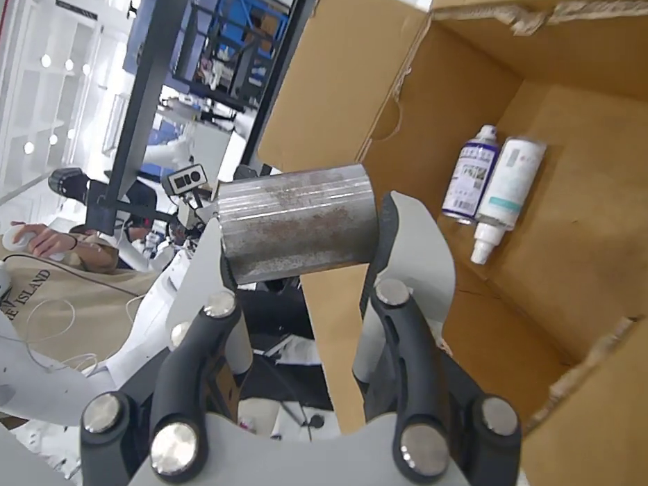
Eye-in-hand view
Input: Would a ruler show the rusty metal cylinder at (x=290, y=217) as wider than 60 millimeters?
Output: no
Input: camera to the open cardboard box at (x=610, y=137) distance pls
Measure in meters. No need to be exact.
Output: It's about 0.29 meters away.
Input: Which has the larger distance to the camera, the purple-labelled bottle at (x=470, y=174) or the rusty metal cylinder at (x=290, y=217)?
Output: The more distant is the purple-labelled bottle.
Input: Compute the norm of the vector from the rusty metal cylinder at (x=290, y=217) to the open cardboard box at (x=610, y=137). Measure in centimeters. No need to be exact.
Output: It comes to 34 centimeters.
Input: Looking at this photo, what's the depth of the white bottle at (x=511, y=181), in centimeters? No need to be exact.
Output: That's 34 centimeters.
